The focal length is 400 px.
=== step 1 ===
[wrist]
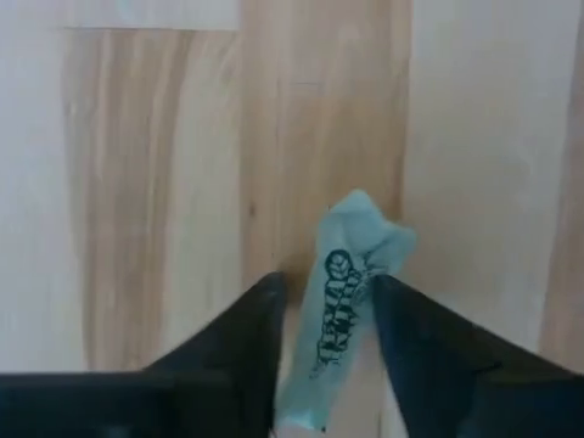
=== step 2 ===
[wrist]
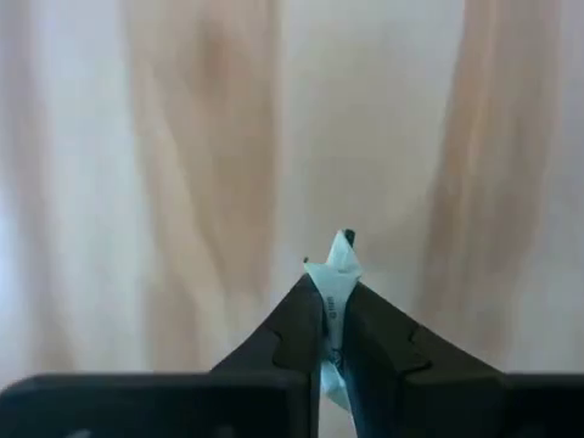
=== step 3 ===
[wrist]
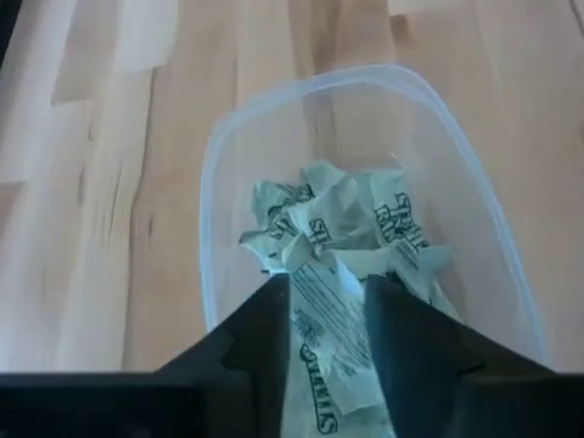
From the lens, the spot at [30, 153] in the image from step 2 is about 12 cm away.
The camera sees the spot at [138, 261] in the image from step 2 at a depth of 13 cm.
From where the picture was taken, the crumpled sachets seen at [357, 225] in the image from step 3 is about 14 cm away.
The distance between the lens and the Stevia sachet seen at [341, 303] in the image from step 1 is 10 cm.
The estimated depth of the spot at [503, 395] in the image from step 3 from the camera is 5 cm.
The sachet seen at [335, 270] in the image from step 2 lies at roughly 10 cm from the camera.
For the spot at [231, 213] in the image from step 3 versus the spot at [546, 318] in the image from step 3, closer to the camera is the spot at [546, 318] in the image from step 3.
